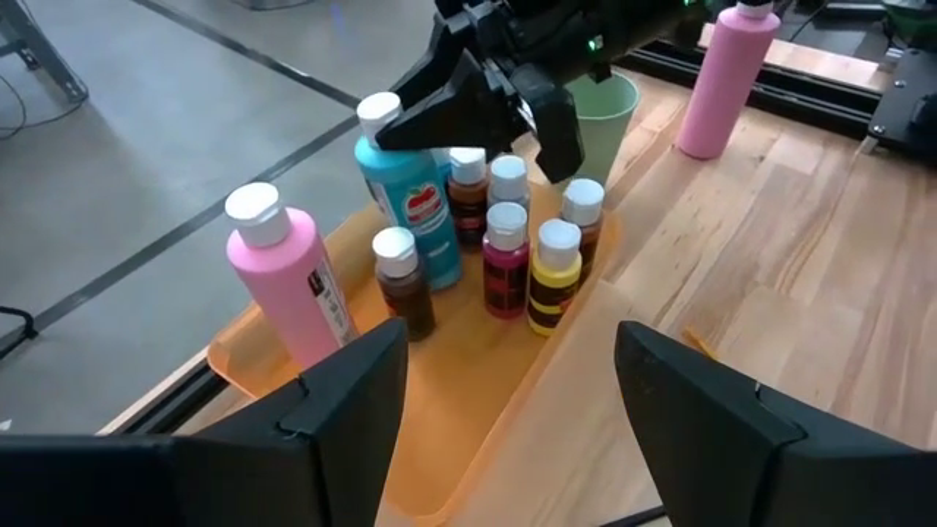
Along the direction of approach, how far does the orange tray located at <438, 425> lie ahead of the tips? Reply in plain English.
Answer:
Approximately 175 millimeters.
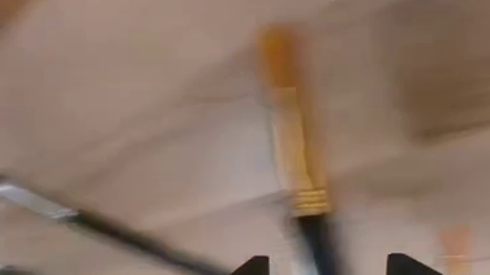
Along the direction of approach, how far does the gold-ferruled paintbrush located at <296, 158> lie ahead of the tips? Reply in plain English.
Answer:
Approximately 28 millimeters.
